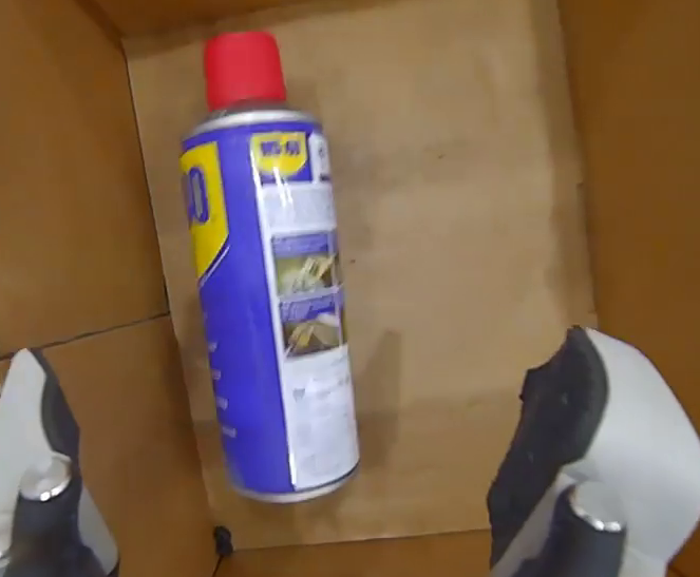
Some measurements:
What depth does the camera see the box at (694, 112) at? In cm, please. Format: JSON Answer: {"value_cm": 18}
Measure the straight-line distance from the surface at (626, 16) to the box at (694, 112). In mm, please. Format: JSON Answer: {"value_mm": 55}
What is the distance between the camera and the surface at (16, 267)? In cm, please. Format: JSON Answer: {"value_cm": 14}
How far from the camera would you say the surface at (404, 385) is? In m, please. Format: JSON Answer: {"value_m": 0.27}
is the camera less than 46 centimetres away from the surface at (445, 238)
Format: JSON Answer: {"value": true}
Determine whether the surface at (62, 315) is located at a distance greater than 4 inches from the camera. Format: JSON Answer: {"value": true}
